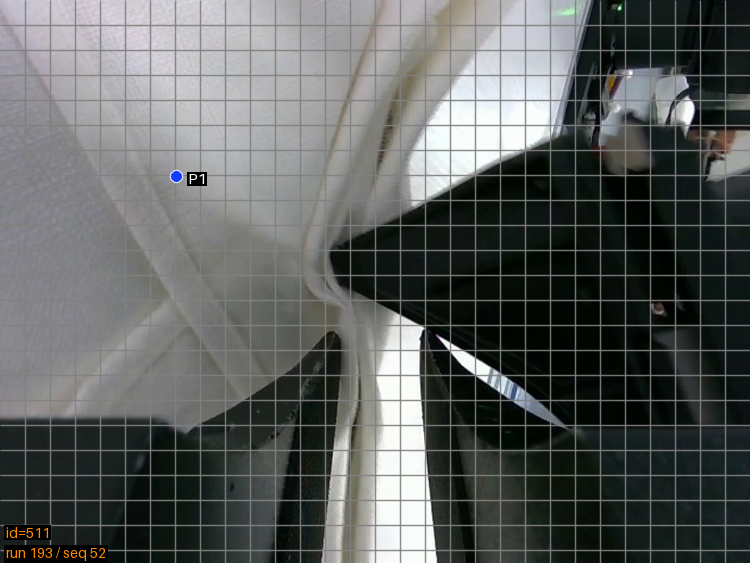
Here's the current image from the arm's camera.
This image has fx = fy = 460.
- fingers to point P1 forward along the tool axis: 6 millimeters
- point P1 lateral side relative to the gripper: left
